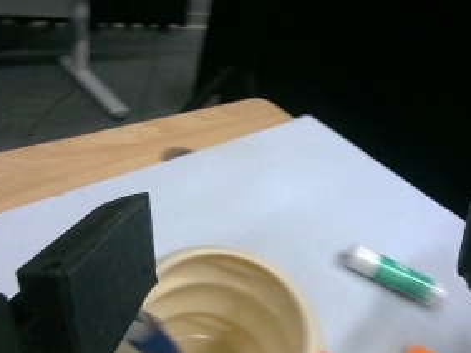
- Suppose a light puff of air blows the green-and-white marker located at (x=395, y=274) slightly toward the camera's left. Do the green-and-white marker located at (x=395, y=274) and the cup located at (x=237, y=323) end up further apart or closer together?
- Closer together
- Seen from the reverse side of a transparent slide of this photo, which side of the cup located at (x=237, y=323) is the green-and-white marker located at (x=395, y=274) on: left or right?
- Left
